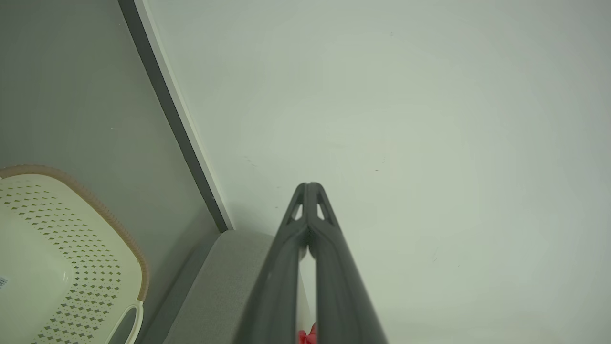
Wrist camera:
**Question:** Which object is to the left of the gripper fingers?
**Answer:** A pale perforated basket

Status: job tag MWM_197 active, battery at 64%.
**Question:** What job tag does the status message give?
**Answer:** The job tag is MWM_197.

**Question:** ok so the point at x=192, y=303 and the point at x=469, y=35, which one is further away from the camera in this shot
**Answer:** the point at x=192, y=303

**Question:** What distance separates the basket near x=62, y=258 from the camera?
**Answer:** 0.361 metres

**Question:** Find the depth of the point at x=252, y=203.
**Answer:** 0.771 metres

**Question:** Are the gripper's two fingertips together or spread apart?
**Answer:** The gripper's two fingertips are together.

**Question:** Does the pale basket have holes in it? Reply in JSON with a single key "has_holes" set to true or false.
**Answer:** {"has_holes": true}

